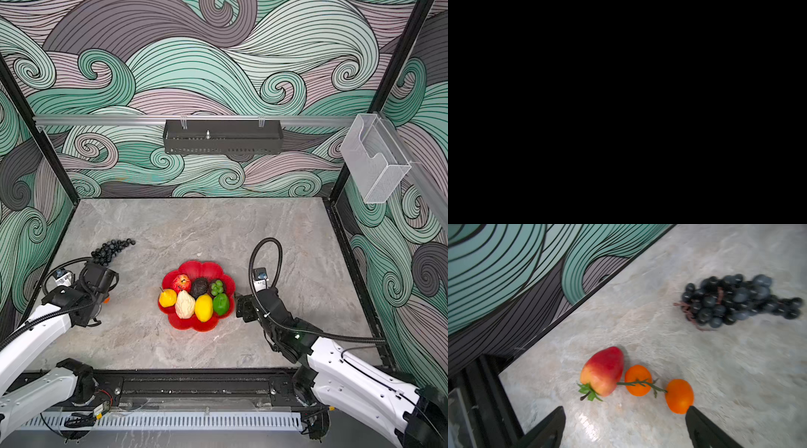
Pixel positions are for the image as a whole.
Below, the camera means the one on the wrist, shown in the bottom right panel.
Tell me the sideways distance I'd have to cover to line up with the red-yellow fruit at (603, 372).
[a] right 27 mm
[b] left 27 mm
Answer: [b] left 27 mm
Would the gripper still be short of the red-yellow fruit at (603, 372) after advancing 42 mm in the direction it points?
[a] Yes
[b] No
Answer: [a] Yes
